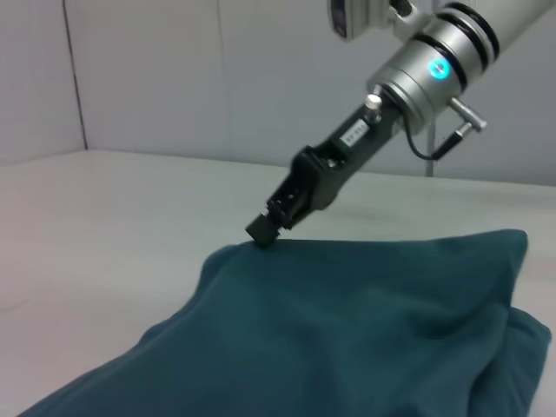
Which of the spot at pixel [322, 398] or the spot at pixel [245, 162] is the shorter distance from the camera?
The spot at pixel [322, 398].
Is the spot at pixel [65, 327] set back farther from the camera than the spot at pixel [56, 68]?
Nope.
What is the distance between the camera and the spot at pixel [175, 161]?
104.3 cm.
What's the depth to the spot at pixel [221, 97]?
99.6 cm.
